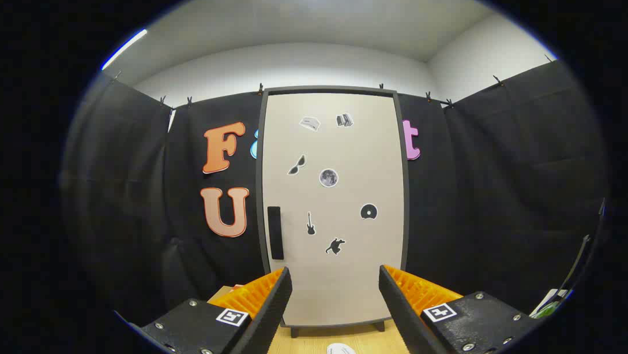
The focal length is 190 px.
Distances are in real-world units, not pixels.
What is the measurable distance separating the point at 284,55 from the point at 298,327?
73.28 inches

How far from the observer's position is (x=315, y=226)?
410 millimetres

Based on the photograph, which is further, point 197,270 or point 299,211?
point 197,270

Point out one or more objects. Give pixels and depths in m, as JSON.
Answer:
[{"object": "shoe cabinet", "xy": [333, 207], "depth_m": 0.414}]

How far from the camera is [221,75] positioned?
1123 millimetres

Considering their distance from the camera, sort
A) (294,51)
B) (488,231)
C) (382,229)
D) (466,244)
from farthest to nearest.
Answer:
(294,51)
(466,244)
(488,231)
(382,229)

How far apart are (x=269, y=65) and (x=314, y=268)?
4.875ft

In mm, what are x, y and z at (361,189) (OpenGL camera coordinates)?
(108, -32, -415)

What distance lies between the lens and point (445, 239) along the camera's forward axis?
0.924m

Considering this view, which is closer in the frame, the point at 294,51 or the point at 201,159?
the point at 201,159

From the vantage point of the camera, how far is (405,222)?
40.0 cm

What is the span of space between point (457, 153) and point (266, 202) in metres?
1.185

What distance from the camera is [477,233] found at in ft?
2.455

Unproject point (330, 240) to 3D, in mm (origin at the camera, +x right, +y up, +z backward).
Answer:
(36, -165, -406)

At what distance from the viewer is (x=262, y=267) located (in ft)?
2.803

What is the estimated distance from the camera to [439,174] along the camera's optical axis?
992mm

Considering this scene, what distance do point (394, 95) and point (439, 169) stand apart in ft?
2.688

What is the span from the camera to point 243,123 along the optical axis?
0.993m
